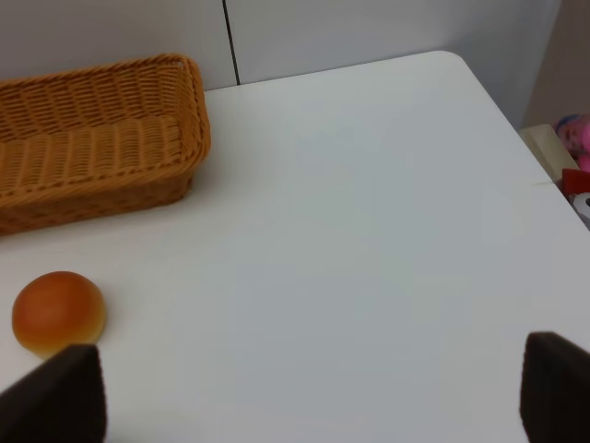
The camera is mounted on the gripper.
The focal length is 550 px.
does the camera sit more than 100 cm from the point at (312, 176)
no
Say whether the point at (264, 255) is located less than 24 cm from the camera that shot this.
no
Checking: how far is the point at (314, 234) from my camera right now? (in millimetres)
It's about 514 mm away.
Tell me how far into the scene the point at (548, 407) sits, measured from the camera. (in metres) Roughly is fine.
About 0.11 m from the camera.
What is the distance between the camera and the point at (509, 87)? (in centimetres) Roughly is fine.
Somewhere near 80 cm.
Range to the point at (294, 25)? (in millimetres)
Approximately 662 mm.
